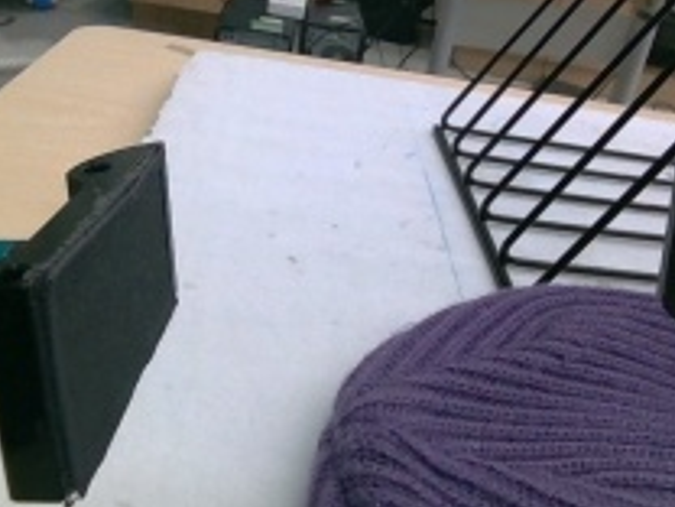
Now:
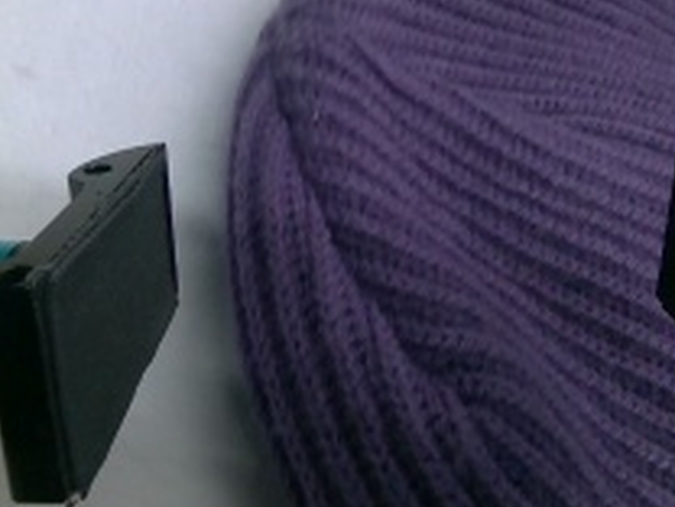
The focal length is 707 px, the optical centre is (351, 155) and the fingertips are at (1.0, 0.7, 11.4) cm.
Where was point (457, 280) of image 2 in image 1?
out of view
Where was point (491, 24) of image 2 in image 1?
[509, 403]
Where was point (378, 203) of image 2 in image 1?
out of view
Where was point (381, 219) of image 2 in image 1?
out of view
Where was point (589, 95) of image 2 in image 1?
[609, 453]
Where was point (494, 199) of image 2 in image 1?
out of view
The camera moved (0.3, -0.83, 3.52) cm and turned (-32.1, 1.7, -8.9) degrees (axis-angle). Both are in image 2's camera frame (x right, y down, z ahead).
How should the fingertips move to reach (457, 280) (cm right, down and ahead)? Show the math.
In image 1: out of view, so can't triangulate
Estimated depth ≈ 12.0 cm
Right of the camera = (x − centre x) × depth / focal length = (457 − 351) × 12.0 / 707 = 1.8 cm
Down from the camera = (y − centre y) × depth / focal length = (280 − 155) × 12.0 / 707 = 2.1 cm
Offset = (right, down, depth) − fingertips = (1.8, 2.1, 12.0) − (1.0, 0.7, 11.4) = (0.8, 1.4, 0.6) cm
Between the fingers? maybe
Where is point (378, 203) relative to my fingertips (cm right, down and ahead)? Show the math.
In image 1: out of view, so can't triangulate
Estimated depth ≈ 12.1 cm
Right of the camera = (x − centre x) × depth / focal length = (378 − 351) × 12.1 / 707 = 0.5 cm
Down from the camera = (y − centre y) × depth / focal length = (203 − 155) × 12.1 / 707 = 0.8 cm
Offset = (right, down, depth) − fingertips = (0.5, 0.8, 12.1) − (1.0, 0.7, 11.4) = (-0.5, 0.1, 0.7) cm
Between the fingers? maybe
